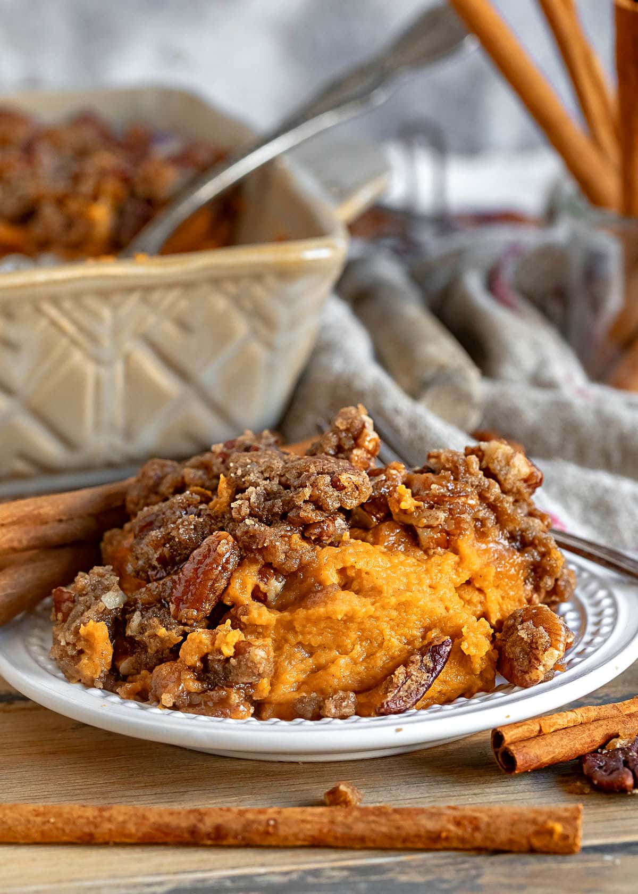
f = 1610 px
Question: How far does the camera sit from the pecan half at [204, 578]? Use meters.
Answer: 0.393 m.

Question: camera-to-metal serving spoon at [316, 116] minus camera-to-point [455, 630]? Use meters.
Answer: 0.211 m.

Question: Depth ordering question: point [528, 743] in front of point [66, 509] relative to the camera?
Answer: Yep.

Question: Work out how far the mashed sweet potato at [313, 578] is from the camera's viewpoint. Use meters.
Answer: 0.398 m.

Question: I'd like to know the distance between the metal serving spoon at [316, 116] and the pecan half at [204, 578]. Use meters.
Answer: 0.274 m.

